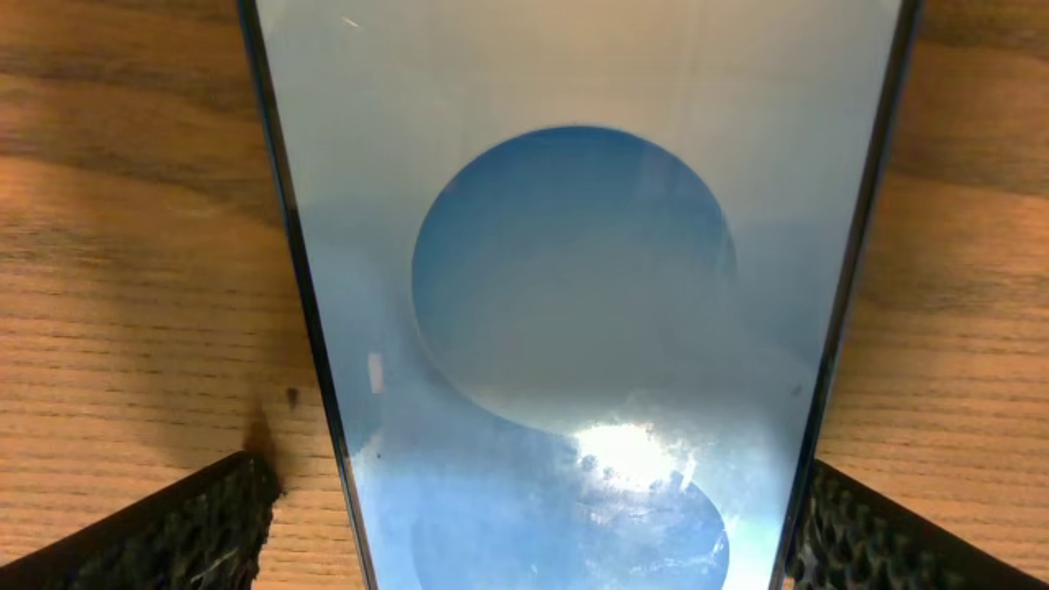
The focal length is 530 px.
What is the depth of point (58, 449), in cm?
9.3
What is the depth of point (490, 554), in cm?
9.8
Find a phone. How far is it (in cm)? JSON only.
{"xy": [577, 169], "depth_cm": 7.1}
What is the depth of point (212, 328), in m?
0.084
